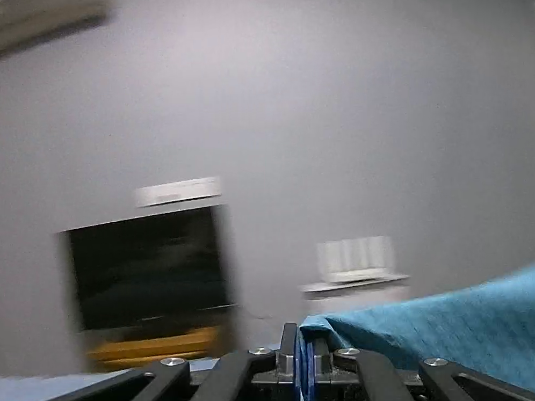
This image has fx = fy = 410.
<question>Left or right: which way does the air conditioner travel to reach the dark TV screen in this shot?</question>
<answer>right</answer>
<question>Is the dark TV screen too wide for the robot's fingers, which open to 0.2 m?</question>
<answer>yes</answer>
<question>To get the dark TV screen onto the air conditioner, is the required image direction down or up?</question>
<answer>up</answer>
